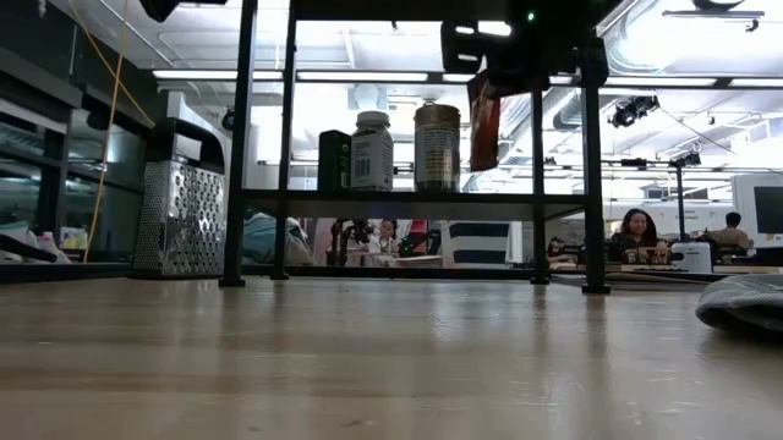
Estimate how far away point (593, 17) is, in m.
0.32
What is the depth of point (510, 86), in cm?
41.4
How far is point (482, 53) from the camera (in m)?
0.38
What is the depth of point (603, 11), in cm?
31.4
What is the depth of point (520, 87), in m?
0.43
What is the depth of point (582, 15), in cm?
31.8
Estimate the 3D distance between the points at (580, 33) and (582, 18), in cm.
1.9
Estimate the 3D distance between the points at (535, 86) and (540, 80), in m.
0.01
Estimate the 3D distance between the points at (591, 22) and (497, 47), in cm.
8.7
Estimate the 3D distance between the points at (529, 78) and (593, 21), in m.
0.10
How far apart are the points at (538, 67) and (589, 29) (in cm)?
5.6
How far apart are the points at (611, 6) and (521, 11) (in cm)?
8.9
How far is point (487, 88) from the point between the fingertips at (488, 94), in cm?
1.4
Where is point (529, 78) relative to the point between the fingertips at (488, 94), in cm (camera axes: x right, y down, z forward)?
2.7, 0.4, -6.6
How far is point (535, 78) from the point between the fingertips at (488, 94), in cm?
7.2
